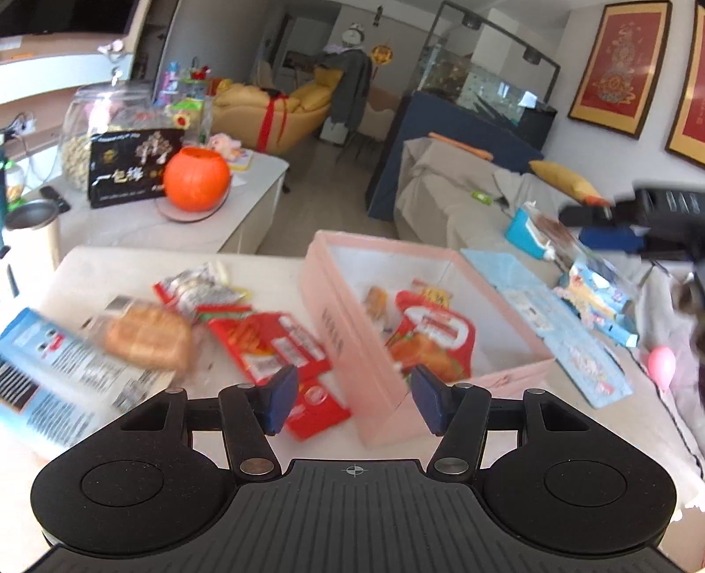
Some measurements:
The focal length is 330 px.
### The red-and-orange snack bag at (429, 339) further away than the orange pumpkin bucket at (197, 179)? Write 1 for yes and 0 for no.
0

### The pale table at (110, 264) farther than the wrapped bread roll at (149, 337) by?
3 inches

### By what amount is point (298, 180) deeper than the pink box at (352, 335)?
82 inches

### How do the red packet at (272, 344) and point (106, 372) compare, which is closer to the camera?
Point (106, 372)

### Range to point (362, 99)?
70 inches

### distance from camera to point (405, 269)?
16 inches

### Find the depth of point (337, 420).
9 inches

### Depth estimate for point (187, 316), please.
10 inches

